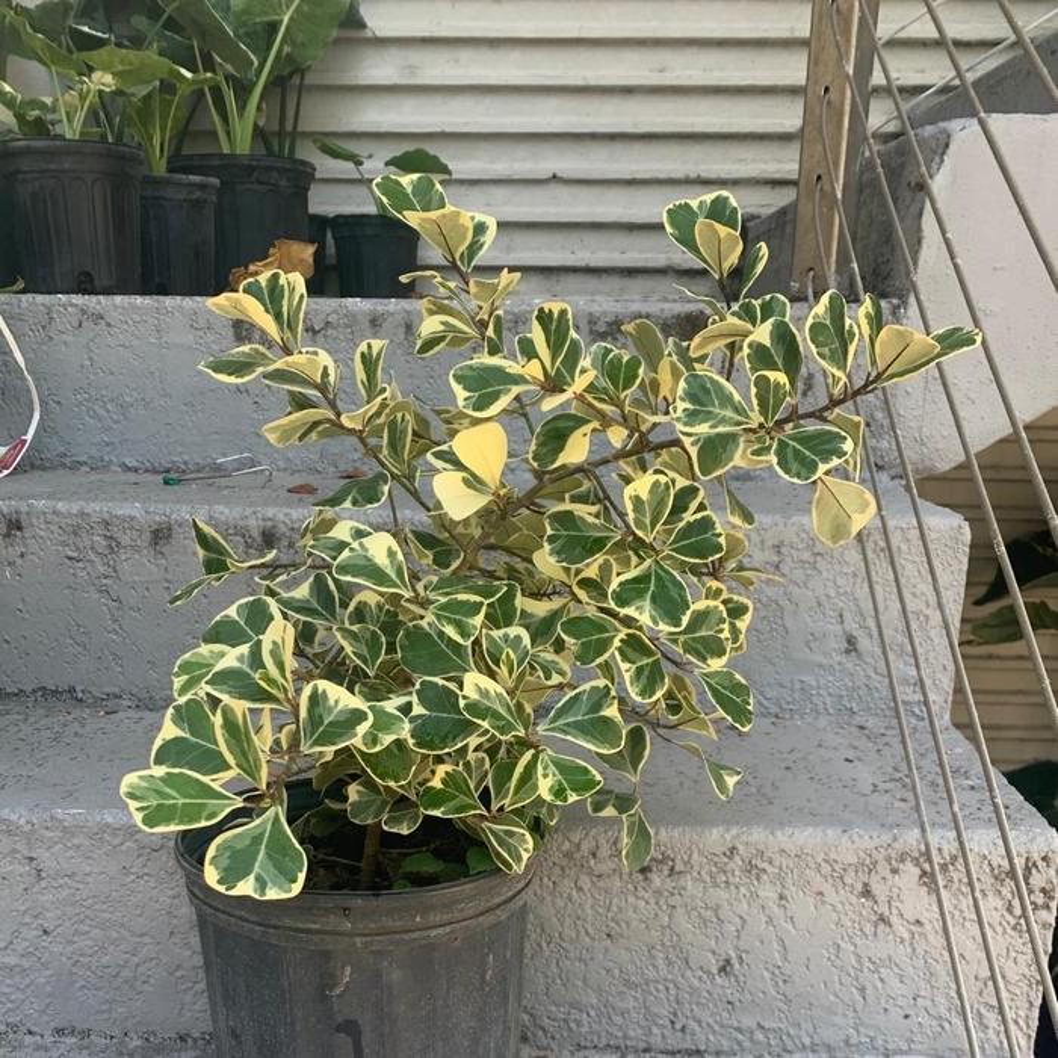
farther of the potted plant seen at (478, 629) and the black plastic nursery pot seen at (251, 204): the black plastic nursery pot
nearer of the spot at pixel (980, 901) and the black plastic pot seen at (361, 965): the black plastic pot seen at (361, 965)
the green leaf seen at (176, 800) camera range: 1.05 m
